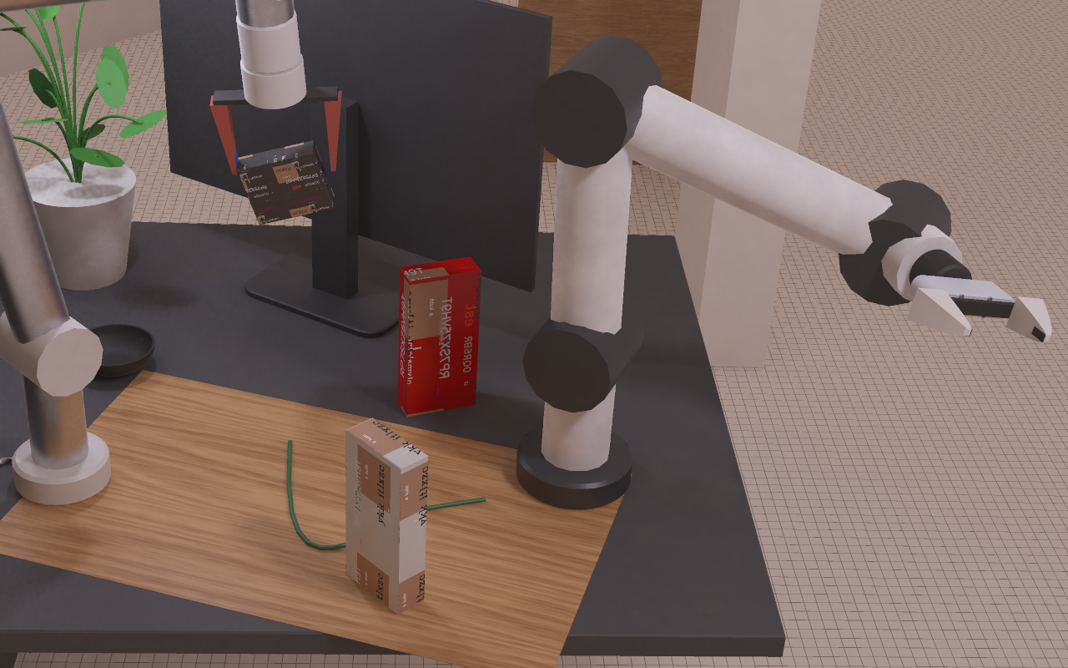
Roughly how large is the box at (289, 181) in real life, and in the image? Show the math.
Actual size ≈ 9.3 cm
Edges: (246, 192), (326, 173)
Apparent size = sqrt((326 - 246)^2 + (192 - 173)^2) = 82 px
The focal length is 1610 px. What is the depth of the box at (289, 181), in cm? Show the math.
Distance from the camera = focal length * actual size / apparent size = 1610 * 9.3 / 82 = 182.6 cm
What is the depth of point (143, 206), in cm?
380.1
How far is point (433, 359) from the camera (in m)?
1.869
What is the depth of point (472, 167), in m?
1.940
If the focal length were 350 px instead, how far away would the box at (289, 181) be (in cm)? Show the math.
Distance from the camera = focal length * actual size / apparent size = 350 * 9.3 / 82 = 39.7 cm
